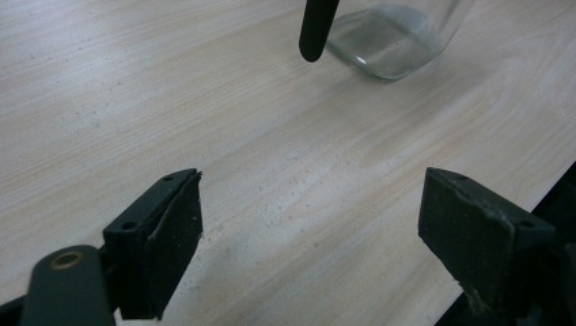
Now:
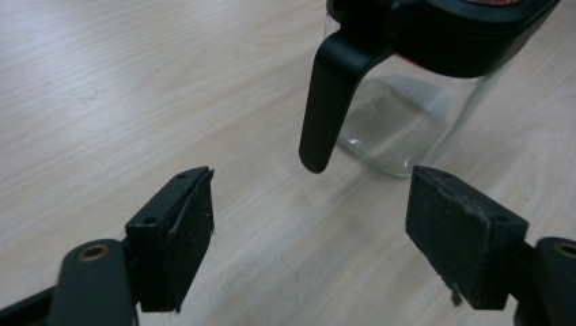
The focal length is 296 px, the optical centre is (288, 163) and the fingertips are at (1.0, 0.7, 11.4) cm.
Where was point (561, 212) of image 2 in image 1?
[517, 117]
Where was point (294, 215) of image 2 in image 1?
[290, 100]
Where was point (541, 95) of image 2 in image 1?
[521, 32]
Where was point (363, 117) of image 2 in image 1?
[357, 35]
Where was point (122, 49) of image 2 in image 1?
out of view
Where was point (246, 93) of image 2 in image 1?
[254, 8]
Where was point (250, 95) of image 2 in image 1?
[258, 10]
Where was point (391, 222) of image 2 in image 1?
[373, 112]
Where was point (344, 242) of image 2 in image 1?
[331, 122]
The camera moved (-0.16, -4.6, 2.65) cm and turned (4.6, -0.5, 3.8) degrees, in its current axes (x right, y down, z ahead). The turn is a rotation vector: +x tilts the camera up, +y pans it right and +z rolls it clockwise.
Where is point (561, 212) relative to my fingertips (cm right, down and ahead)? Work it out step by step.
In image 1: (517, 117)
Lens distortion: small
Corrected for the turn = (517, 117) rotated by (-4.6, 0.5, -3.8) degrees = (516, 126)
Disparity in y = 126 - 212 = -86 px
Pixels from centre = 126 - 163 = -37 px
Depth = (focal length * move down - pixels from centre * move ahead) / disparity = (296 * (-4.6) - (-37) * 2.65) / (-86) = (-1361.6 - (-98.05)) / (-86) = -1263.55 / (-86) = 14.7 cm
Right of the camera: about 13.7 cm
Down from the camera: about 2.5 cm
From the fingertips = (right, down, depth) - fingertips = (13.7, 2.5, 14.7) - (1.0, 0.7, 11.4) = (12.7, 1.8, 3.3) cm
If I closed now, would that point be between the fingertips? no
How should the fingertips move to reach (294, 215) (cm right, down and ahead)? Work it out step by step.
In image 1: (290, 100)
Lens distortion: small
Corrected for the turn = (290, 100) rotated by (-4.6, 0.5, -3.8) degrees = (289, 124)
Disparity in y = 124 - 215 = -91 px
Pixels from centre = 124 - 163 = -39 px
Depth = (focal length * move down - pixels from centre * move ahead) / disparity = (296 * (-4.6) - (-39) * 2.65) / (-91) = (-1361.6 - (-103.35)) / (-91) = -1258.25 / (-91) = 13.8 cm
Right of the camera = (x - centre x) * depth / focal length = (294 - 288) * 13.8 / 296 = 0.3 cm
Down from the camera = (y - centre y) * depth / focal length = (215 - 163) * 13.8 / 296 = 2.4 cm
From the fingertips = (right, down, depth) - fingertips = (0.3, 2.4, 13.8) - (1.0, 0.7, 11.4) = (-0.7, 1.7, 2.4) cm
If I closed now, would that point be between the fingertips? no
